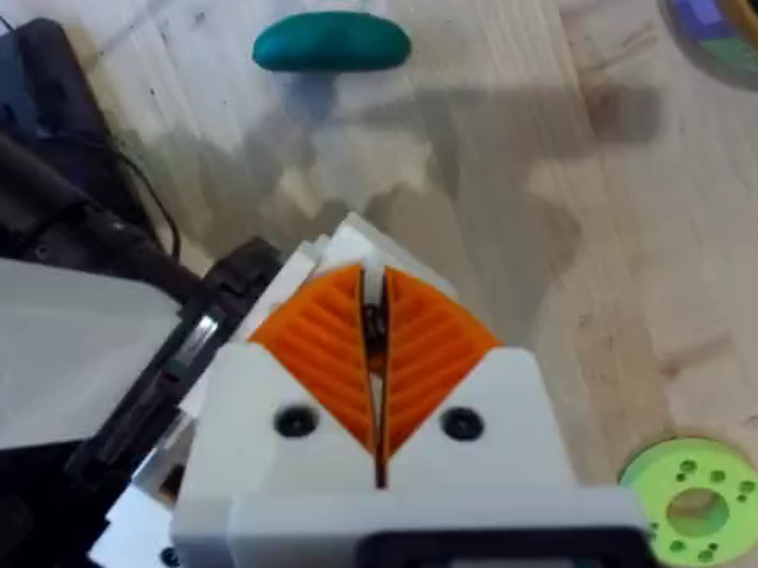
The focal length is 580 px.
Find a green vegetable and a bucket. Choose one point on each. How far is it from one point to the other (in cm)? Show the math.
Green vegetable: at (333, 41), depth ≈ 32.4 cm
Bucket: at (724, 26), depth ≈ 25.5 cm
Offset in the image plane ≈ 17.8 cm
Depth offset = 32.4 - 25.5 = 6.9 cm
Total distance = √(offset in the image plane² + depth offset²) = √(17.8² + 6.9²) = 19.1 cm
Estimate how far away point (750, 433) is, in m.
0.375
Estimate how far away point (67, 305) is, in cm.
16.6
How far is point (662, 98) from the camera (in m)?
0.333
